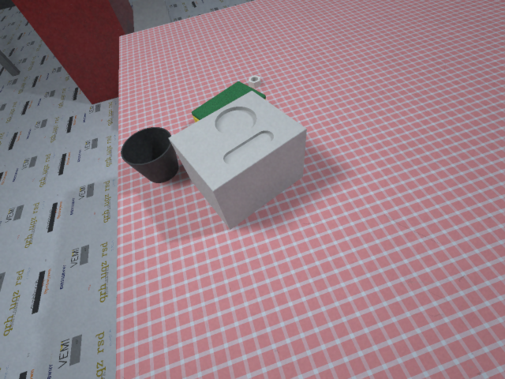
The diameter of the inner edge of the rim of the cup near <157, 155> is 5.9 centimeters.
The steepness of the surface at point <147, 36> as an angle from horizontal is 0°.
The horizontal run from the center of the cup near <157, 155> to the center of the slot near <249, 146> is 13.7 centimeters.
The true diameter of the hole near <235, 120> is 4.5 centimeters.
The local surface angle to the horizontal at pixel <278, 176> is 90°.
